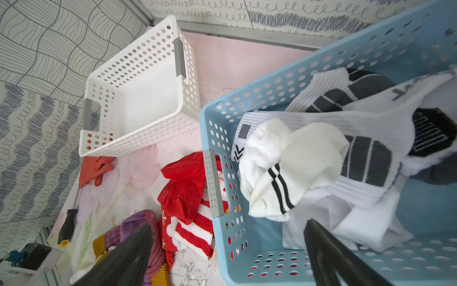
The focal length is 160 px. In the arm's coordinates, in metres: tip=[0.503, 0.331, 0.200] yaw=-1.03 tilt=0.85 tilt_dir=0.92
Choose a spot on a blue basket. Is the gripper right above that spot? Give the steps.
Blue basket: at (247, 104)
Where the gripper would land: (260, 214)
Offset right in the image ≈ -0.015 m
Offset up in the image ≈ 0.142 m
Image right, in the arm's axes = (cos(yaw), sin(yaw)) = (cos(-1.03), sin(-1.03)) = (0.515, -0.857)
Image up, in the arm's axes = (-sin(yaw), cos(yaw)) = (0.857, 0.515)
Move = offset right × image right + offset up × image up = -0.015 × (0.515, -0.857) + 0.142 × (0.857, 0.515) = (0.114, 0.086) m
New position = tip + move = (0.503, 0.331) + (0.114, 0.086) = (0.617, 0.417) m
Distance to move = √(0.114² + 0.086²) = 0.143 m
Lined up (within 0.02 m)? 0.143 ≥ 0.02, so no
